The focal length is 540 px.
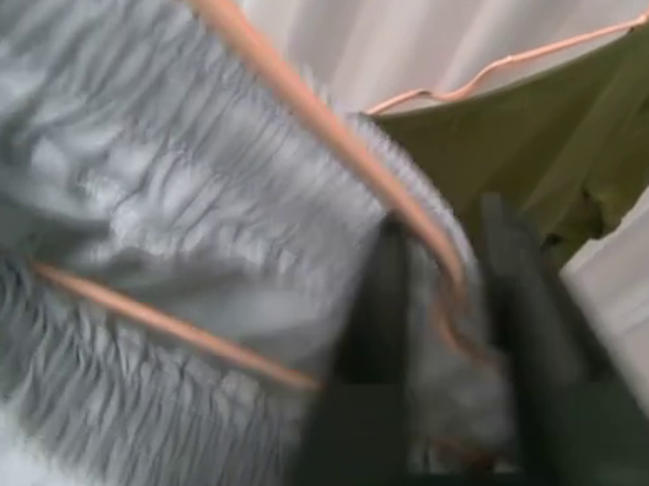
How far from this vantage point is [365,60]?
1257 millimetres

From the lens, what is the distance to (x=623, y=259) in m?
1.05

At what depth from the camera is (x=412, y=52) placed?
1153 millimetres

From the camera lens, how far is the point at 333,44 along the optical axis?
4.227ft

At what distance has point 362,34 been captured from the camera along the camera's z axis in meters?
1.23

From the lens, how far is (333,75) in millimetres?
1353

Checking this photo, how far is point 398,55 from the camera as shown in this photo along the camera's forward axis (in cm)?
118.4
